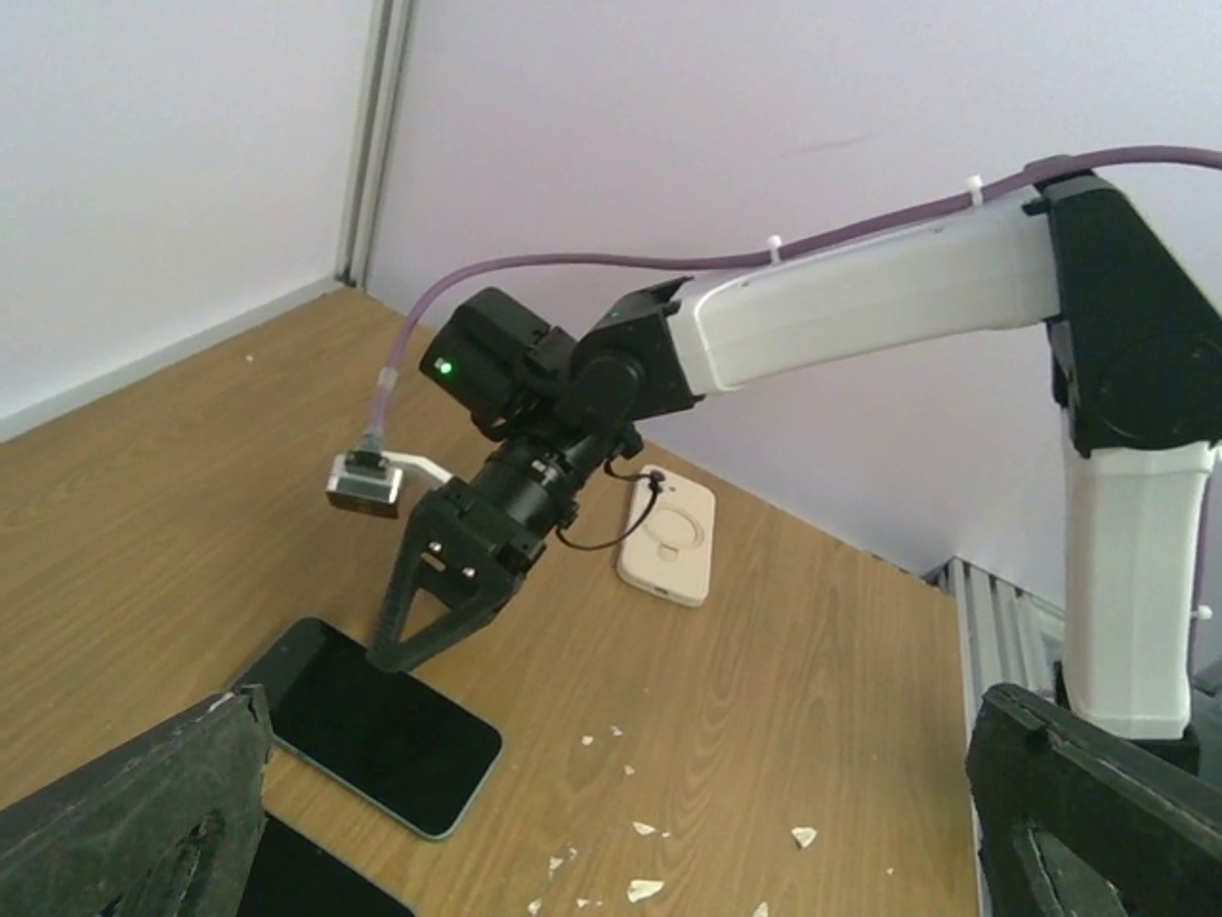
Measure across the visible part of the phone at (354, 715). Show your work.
Actual size ≈ 14.6 cm
Opposite edges: (262, 656), (477, 793)
Size in the image = √((477 − 262)² + (793 − 656)²) = 255 px
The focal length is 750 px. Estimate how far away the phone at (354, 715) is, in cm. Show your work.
Depth = focal length × actual size ÷ size in the image = 750 × 14.6 ÷ 255 = 42.9 cm
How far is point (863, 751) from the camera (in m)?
0.540
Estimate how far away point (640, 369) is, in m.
0.401
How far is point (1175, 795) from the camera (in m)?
0.063
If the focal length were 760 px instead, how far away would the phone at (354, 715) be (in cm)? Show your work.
Depth = focal length × actual size ÷ size in the image = 760 × 14.6 ÷ 255 = 43.5 cm
